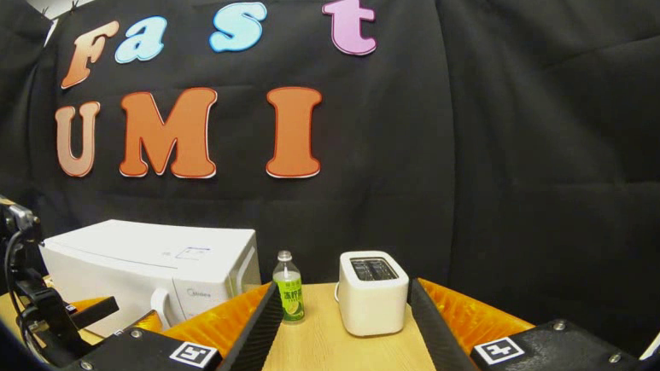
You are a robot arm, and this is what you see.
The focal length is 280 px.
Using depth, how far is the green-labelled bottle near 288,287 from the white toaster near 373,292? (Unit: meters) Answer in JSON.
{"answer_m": 0.186}
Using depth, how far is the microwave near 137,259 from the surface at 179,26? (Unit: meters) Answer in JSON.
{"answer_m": 0.876}
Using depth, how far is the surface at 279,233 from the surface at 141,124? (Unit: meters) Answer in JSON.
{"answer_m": 0.609}
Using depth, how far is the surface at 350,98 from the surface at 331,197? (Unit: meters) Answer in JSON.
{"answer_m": 0.354}
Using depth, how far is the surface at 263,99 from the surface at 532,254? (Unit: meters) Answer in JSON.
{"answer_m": 0.941}
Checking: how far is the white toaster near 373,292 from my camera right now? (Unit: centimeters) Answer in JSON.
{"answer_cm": 46.5}
